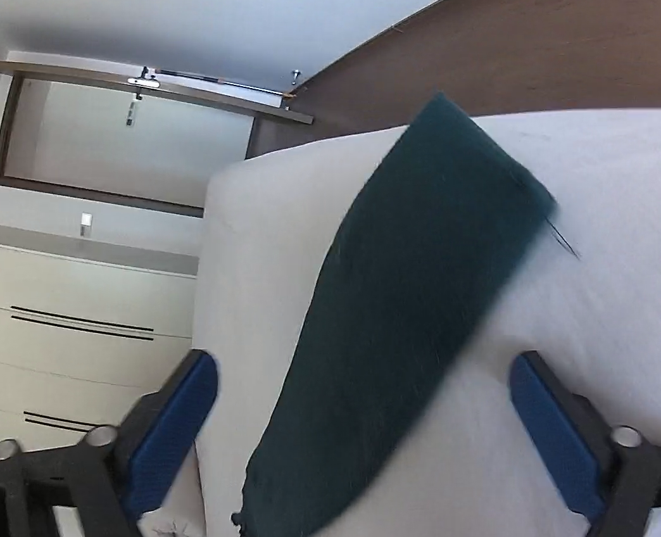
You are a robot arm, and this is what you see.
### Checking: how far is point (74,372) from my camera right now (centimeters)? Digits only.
224.2

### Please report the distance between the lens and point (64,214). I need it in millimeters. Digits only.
2419

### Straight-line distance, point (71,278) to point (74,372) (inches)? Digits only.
26.5

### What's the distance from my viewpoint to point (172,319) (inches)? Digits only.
95.7

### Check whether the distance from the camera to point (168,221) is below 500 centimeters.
yes

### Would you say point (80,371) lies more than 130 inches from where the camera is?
no

